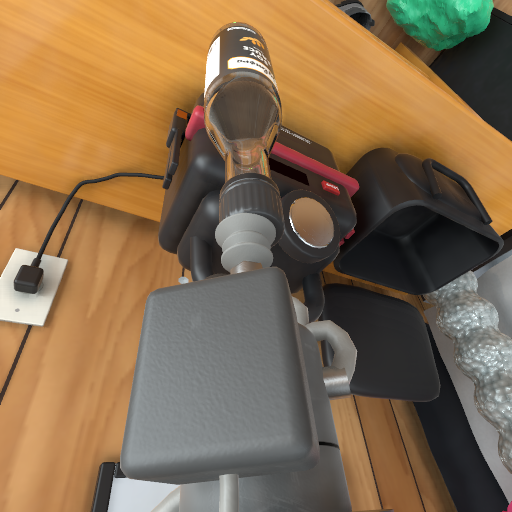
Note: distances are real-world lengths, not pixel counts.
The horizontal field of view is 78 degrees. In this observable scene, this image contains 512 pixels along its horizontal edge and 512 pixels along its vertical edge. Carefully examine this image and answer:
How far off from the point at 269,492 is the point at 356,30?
460 millimetres

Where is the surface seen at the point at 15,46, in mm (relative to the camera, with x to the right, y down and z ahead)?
(-275, -239, 363)

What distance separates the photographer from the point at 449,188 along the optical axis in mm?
472

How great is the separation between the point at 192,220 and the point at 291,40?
24.8cm

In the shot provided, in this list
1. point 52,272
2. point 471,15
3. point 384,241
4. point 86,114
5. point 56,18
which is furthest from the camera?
point 471,15

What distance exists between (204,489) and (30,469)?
16.04 inches

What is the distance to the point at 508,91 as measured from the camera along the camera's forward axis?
0.84m

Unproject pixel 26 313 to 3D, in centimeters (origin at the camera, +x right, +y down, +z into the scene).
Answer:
(-30.7, 7.7, 42.5)

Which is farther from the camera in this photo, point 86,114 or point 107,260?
point 107,260

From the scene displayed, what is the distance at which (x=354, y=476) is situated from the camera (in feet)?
1.72

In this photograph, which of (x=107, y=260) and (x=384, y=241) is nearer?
(x=107, y=260)

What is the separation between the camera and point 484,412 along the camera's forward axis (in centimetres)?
51.0

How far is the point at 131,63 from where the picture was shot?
38.6 cm

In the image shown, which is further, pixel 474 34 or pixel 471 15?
pixel 474 34

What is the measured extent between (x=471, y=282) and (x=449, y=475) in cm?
35.7

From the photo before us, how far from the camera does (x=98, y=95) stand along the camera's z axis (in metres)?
0.41

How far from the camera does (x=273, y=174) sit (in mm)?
348

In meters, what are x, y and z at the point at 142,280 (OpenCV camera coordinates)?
(-0.195, 0.042, 0.547)

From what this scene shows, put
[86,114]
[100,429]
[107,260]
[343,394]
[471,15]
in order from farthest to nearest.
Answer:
[471,15]
[107,260]
[86,114]
[100,429]
[343,394]

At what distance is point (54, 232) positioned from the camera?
0.52m

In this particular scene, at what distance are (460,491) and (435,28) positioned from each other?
43.65 inches

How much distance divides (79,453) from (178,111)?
0.43m

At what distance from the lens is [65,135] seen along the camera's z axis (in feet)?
1.47
